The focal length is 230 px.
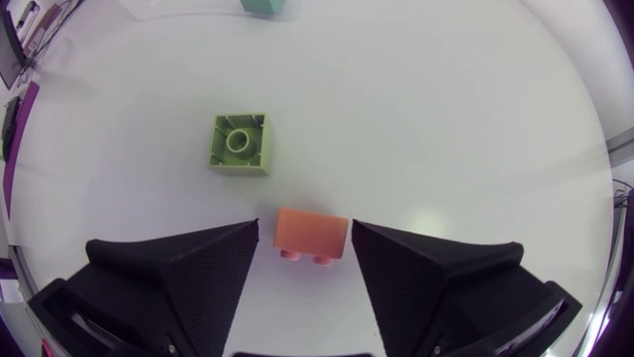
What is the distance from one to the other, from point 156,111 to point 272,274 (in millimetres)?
152

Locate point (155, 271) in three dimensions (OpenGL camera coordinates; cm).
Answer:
(-3.6, -2.5, -4.0)

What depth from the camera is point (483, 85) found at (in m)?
0.150

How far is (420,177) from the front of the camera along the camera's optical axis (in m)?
0.133

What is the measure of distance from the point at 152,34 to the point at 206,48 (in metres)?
0.098

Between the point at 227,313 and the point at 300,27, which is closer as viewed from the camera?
the point at 227,313

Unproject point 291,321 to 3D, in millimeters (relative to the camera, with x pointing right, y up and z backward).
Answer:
(-10, -95, -115)

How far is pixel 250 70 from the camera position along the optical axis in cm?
15.4

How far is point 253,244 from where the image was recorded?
0.365ft

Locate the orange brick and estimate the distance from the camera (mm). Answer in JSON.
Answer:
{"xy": [311, 236], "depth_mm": 104}

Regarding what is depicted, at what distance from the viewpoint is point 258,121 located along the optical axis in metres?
0.122

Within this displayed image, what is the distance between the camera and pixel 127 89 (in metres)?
0.157

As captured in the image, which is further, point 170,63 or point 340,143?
point 170,63

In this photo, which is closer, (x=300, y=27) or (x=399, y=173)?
(x=399, y=173)

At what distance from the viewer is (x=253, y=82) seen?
0.495 ft

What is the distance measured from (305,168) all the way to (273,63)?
0.083 meters

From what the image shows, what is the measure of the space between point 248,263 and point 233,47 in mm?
161

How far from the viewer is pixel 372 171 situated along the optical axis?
0.135 m
